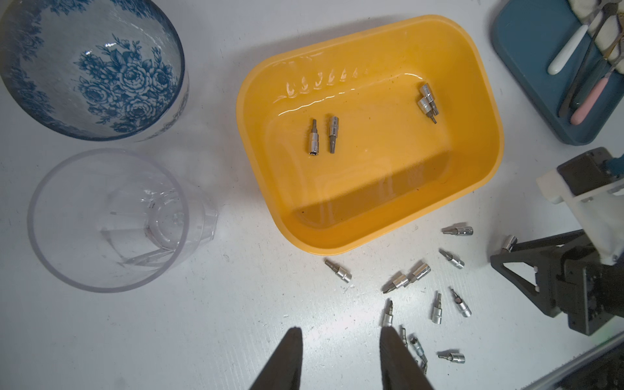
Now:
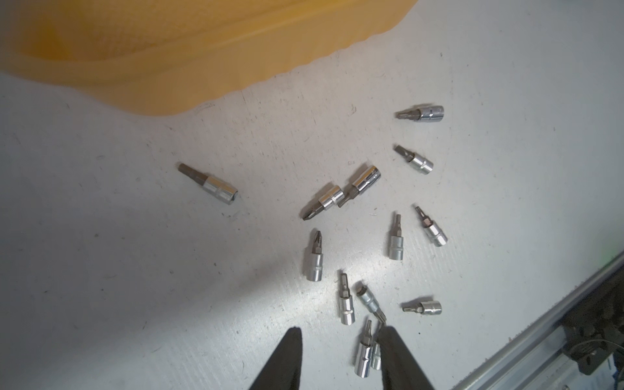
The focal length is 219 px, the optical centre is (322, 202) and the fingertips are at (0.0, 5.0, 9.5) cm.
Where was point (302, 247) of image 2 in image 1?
[380, 308]
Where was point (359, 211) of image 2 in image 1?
[415, 289]
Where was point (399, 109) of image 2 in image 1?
[444, 226]
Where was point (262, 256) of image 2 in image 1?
[358, 312]
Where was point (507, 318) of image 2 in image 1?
[515, 374]
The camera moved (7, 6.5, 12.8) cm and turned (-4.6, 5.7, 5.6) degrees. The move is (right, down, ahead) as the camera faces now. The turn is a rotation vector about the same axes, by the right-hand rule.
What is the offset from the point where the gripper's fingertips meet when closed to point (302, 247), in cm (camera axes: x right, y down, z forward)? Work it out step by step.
In image 1: (380, 308)
Lens distortion: small
Corrected for the turn = (380, 308) rotated by (4.6, -5.7, -5.6) degrees = (364, 280)
Parallax in x = 364 - 302 = 62 px
Pixels from centre = 364 - 322 = 42 px
Depth = (focal length × move right - pixels from centre × move ahead) / parallax = (219 × 7 - 42 × 12.8) / 62 = (1533 - 537.6) / 62 = 995.4 / 62 = 16.1 cm
Right of the camera ≈ -1.5 cm
Down from the camera ≈ 3.0 cm
From the fingertips = (right, down, depth) - fingertips = (-1.5, 3.0, 16.1) - (0.0, 5.0, 9.5) = (-1.5, -2.0, 6.6) cm
Would the fingertips close on that exact spot? no
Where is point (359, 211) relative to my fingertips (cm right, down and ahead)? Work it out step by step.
In image 1: (415, 289)
Lens distortion: small, but non-square pixels can throw off triangulation
Depth ≈ 17.4 cm
Right of the camera = (x - centre x) × depth / focal length = (359 - 322) × 17.4 / 219 = 2.9 cm
Down from the camera = (y - centre y) × depth / focal length = (211 - 202) × 17.4 / 219 = 0.7 cm
From the fingertips = (right, down, depth) - fingertips = (2.9, 0.7, 17.4) - (0.0, 5.0, 9.5) = (2.9, -4.3, 7.9) cm
Would the fingertips close on that exact spot? no
